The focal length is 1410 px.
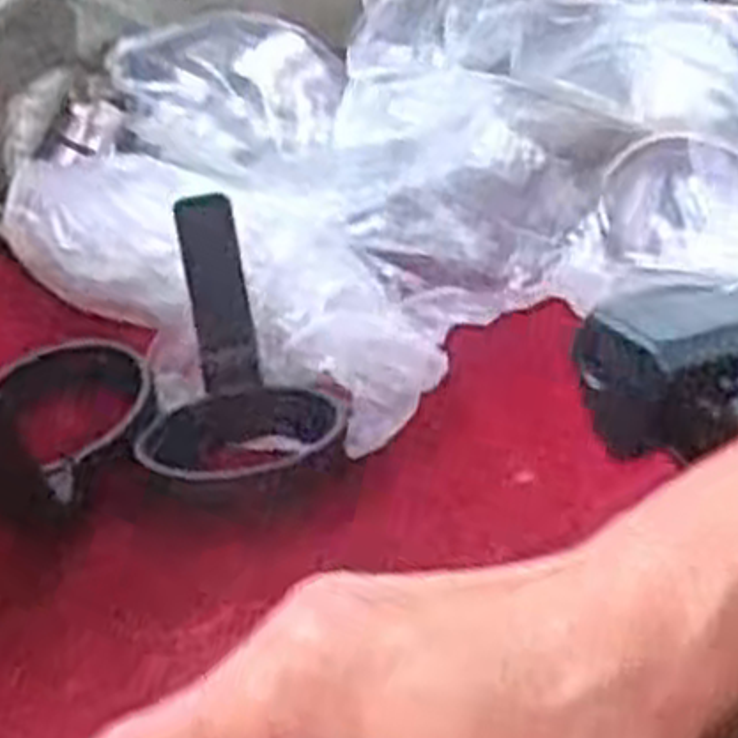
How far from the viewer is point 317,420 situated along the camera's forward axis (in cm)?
52.1

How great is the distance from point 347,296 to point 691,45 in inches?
7.55

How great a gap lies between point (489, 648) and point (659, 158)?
0.42 m

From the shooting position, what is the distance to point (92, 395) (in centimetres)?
55.5

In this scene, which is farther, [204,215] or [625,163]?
[625,163]

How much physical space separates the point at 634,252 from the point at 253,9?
0.840 feet

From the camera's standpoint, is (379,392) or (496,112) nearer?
(379,392)

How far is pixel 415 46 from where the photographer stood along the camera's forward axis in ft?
2.18

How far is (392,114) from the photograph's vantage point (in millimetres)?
614

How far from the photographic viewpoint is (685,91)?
619mm

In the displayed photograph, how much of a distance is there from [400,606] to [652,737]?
0.163ft

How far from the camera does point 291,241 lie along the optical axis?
0.58 meters

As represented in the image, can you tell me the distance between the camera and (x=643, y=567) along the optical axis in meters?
0.26

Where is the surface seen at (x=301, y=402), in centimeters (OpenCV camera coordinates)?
(-2.4, 1.2, 52.3)

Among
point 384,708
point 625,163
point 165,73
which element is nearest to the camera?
point 384,708

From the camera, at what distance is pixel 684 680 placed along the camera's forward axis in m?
0.24

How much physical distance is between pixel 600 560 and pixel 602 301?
0.30 metres

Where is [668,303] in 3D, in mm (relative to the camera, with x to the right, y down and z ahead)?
(118, -26, 548)

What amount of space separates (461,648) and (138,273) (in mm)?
348

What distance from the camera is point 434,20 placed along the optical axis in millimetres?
683

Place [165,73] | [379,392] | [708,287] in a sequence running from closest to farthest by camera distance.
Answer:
[379,392]
[708,287]
[165,73]

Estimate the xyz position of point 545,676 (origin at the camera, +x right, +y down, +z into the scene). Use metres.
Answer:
(0.030, 0.053, 0.239)
